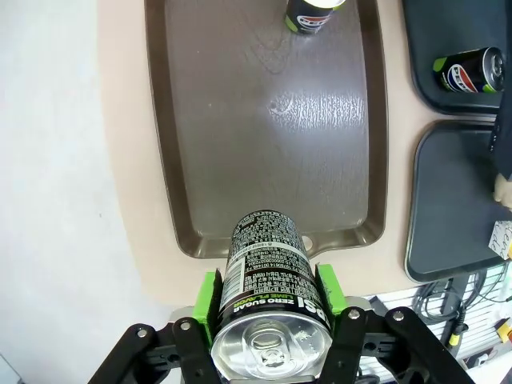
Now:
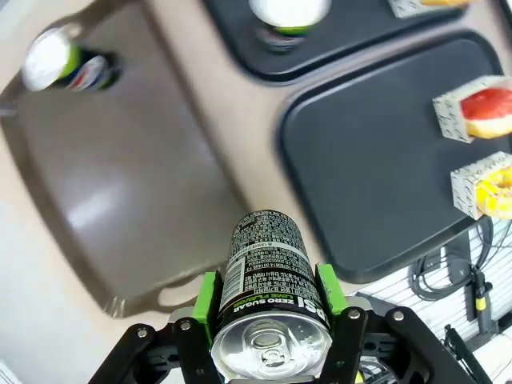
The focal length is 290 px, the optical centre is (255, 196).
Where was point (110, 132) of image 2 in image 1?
[288, 74]
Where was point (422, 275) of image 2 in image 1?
[427, 298]
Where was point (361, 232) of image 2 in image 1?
[431, 242]
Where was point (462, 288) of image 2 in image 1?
[445, 322]
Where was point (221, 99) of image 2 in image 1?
[392, 99]
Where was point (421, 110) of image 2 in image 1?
[497, 170]
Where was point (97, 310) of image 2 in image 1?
[156, 242]
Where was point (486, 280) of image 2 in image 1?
[465, 322]
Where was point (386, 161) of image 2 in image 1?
[467, 196]
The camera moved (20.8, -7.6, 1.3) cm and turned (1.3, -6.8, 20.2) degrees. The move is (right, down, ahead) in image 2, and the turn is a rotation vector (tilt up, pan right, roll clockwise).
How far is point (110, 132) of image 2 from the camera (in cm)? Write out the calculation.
In image 1: (288, 74)
Lens distortion: too large to triangulate
Depth ~ 32.4 cm
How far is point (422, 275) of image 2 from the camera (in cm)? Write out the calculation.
In image 1: (427, 298)
Lens distortion: too large to triangulate
Depth ~ 53.0 cm
